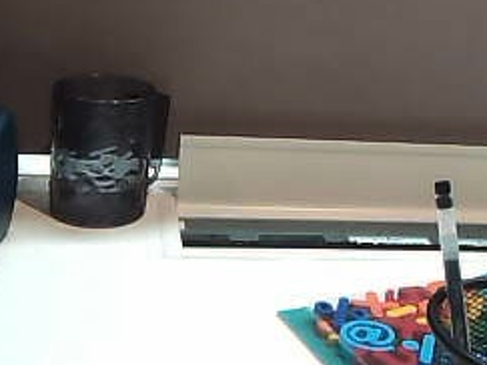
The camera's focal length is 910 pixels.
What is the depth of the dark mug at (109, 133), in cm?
69.5
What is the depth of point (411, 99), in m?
0.790
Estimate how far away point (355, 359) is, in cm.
52.0
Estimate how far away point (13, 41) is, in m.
0.718
